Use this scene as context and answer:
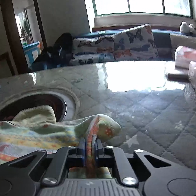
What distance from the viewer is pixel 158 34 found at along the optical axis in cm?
162.8

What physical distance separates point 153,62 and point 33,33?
4.389 metres

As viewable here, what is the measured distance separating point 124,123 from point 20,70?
2.901 meters

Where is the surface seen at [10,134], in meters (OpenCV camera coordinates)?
(-0.154, 0.062, 0.197)

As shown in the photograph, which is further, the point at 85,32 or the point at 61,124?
the point at 85,32

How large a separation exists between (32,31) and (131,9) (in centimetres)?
311.6

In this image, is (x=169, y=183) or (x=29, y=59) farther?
(x=29, y=59)

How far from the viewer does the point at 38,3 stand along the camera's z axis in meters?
1.717

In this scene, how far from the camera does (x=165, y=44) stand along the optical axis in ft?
5.426

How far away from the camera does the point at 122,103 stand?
26.8 centimetres

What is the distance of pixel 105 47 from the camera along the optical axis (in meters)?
1.744

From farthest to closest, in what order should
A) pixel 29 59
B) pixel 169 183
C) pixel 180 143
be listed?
pixel 29 59 > pixel 180 143 > pixel 169 183

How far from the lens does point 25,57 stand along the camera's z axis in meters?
2.559

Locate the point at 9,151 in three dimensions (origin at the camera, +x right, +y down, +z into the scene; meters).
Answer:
(-0.133, 0.079, 0.159)

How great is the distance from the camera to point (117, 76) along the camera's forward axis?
0.397 m

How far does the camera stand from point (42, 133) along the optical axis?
0.665ft

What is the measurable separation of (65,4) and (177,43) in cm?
175.6
